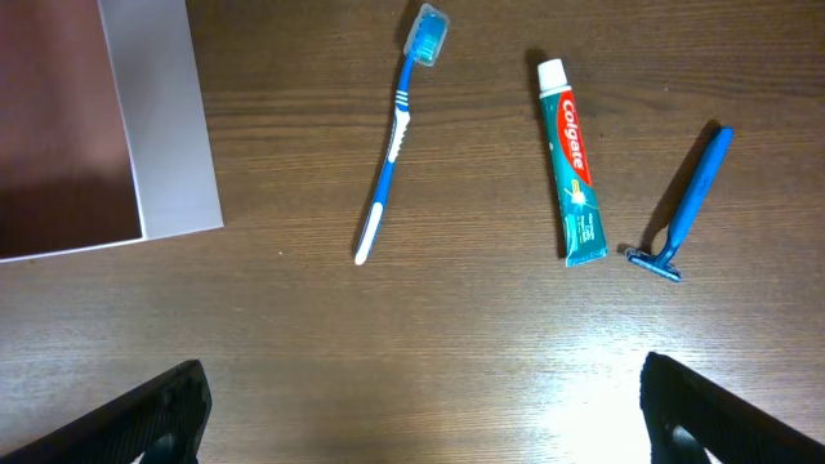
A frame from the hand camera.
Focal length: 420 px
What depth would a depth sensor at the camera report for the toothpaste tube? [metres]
0.294
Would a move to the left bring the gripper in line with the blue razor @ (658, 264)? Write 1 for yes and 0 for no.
0
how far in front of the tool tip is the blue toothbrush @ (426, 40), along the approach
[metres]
0.252
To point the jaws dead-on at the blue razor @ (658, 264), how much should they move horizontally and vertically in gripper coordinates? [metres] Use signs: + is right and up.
(0.180, -0.077)
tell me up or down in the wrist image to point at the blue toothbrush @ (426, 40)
up
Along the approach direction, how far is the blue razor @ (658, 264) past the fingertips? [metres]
0.195
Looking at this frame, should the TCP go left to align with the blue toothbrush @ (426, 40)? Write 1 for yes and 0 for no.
0
